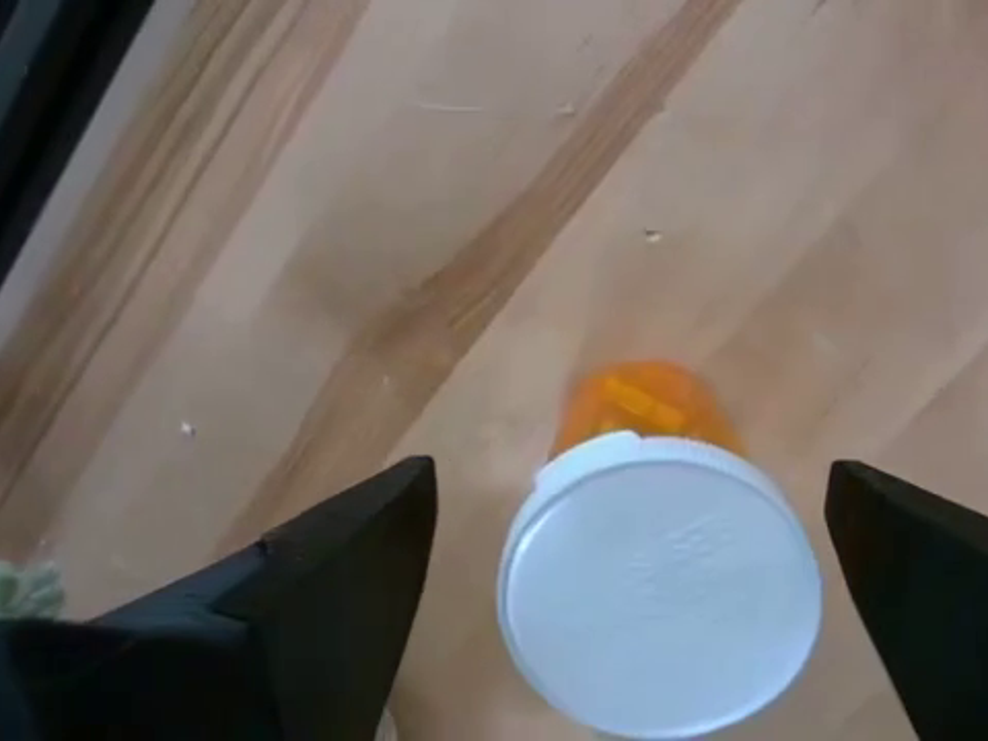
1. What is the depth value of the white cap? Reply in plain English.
Looks like 8.7 centimeters.
